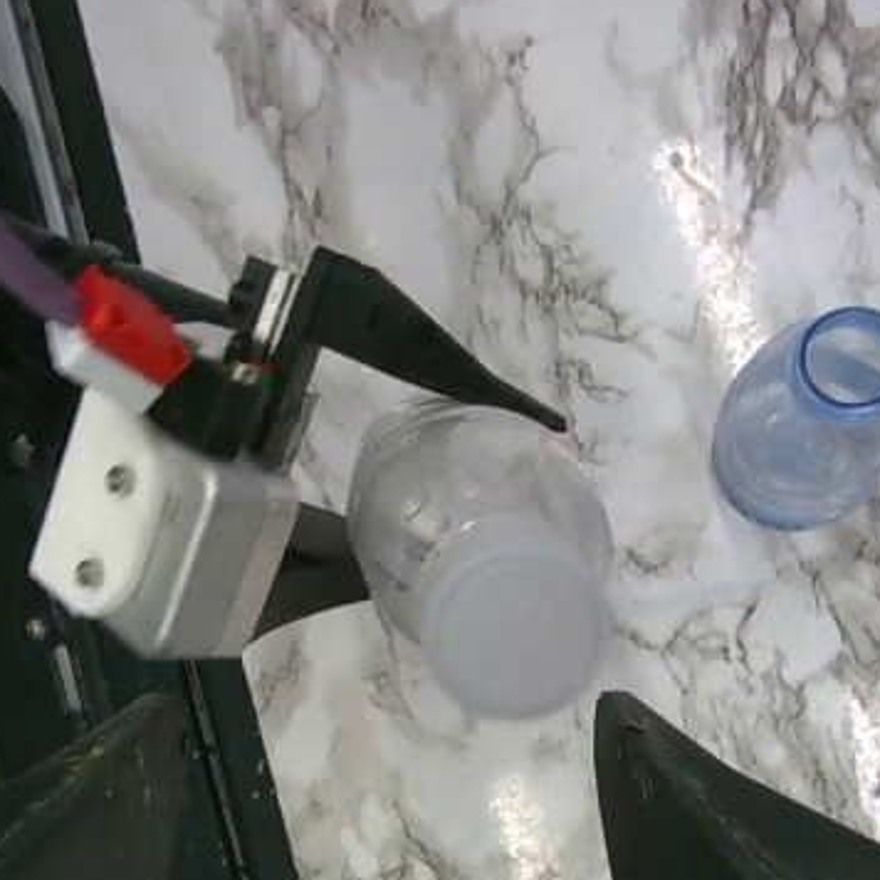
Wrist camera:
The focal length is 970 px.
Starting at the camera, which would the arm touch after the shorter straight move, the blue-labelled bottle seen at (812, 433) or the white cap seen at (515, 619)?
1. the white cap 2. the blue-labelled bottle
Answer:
1
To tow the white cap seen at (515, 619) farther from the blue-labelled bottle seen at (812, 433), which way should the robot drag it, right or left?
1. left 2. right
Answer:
1
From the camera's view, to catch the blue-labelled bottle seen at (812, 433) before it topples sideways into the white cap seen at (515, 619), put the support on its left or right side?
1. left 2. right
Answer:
1
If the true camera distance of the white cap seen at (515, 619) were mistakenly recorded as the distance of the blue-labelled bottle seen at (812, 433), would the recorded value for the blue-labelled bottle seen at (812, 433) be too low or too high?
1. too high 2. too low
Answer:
2
